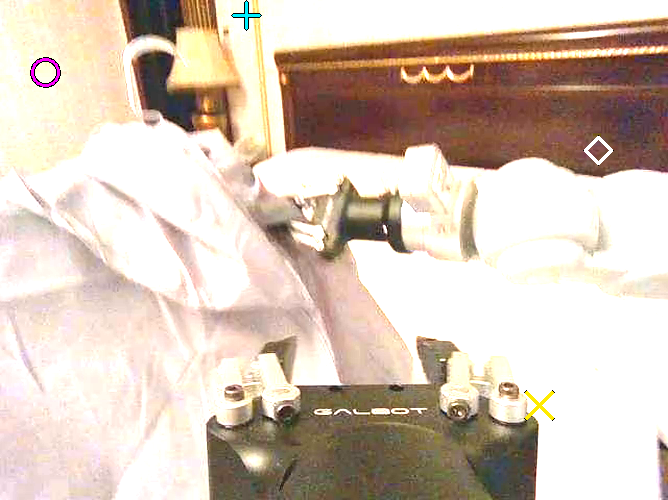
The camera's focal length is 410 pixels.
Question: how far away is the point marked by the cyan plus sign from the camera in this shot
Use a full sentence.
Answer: The depth of the point marked by the cyan plus sign is 2.4 meters.

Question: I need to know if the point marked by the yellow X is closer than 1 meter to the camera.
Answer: yes

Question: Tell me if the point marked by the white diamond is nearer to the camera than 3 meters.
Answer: yes

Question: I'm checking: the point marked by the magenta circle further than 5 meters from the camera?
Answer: no

